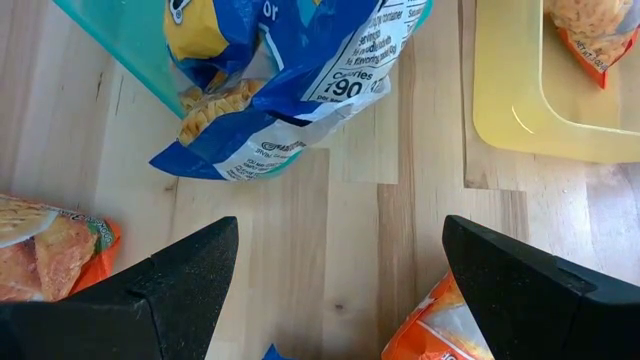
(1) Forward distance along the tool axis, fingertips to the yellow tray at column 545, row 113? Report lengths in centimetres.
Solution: Approximately 5.6 centimetres.
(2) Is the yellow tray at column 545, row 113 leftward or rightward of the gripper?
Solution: Right, judging by the image.
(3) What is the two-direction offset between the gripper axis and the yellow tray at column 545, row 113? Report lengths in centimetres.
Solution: You'd move 9.6 centimetres right and 3.2 centimetres up.
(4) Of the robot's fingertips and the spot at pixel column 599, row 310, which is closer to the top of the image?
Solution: The robot's fingertips are nearer the top of the image than the spot at pixel column 599, row 310.
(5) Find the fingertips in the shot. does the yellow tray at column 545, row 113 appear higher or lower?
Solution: The yellow tray at column 545, row 113 is higher in the shot.
